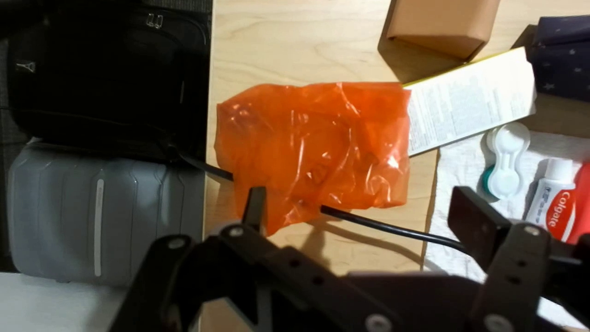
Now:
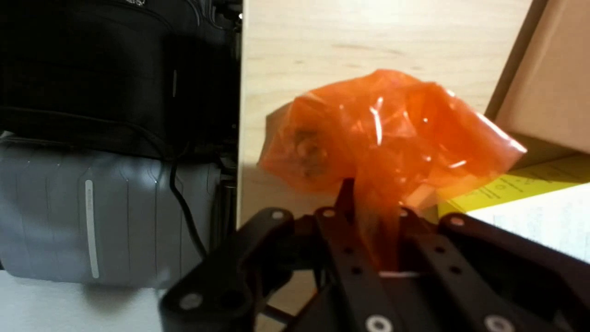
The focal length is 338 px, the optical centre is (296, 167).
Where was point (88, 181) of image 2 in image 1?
[100, 181]
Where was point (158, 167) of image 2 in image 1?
[163, 170]
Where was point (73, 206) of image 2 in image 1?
[84, 204]
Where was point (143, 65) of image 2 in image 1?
[156, 77]
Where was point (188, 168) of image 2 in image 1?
[189, 172]
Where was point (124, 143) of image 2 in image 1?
[134, 145]
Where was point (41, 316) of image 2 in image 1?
[43, 313]
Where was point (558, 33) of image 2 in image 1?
out of view
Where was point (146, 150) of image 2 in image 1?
[153, 152]
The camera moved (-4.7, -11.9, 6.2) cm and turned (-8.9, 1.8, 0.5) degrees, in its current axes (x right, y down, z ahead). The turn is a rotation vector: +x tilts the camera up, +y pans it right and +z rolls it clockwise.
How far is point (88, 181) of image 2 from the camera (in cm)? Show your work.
Same point in image 1: (100, 181)
Lens distortion: small
Without the rotation = (100, 181) rotated by (8.9, -1.8, -0.5) degrees = (84, 130)
Disparity in y = 130 - 181 = -51 px
Pixels from centre = 130 - 167 = -37 px
Depth = (focal length * move down - pixels from centre * move ahead) / disparity = (338 * (-11.9) - (-37) * 6.2) / (-51) = (-4022.2 - (-229.4)) / (-51) = -3792.8 / (-51) = 74.4 cm
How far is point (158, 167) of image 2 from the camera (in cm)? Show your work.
Same point in image 1: (163, 170)
Lens distortion: small
Without the rotation = (163, 170) rotated by (8.9, -1.8, -0.5) degrees = (149, 118)
Disparity in y = 118 - 167 = -49 px
Pixels from centre = 118 - 167 = -49 px
Depth = (focal length * move down - pixels from centre * move ahead) / disparity = (338 * (-11.9) - (-49) * 6.2) / (-49) = (-4022.2 - (-303.8)) / (-49) = -3718.4 / (-49) = 75.9 cm
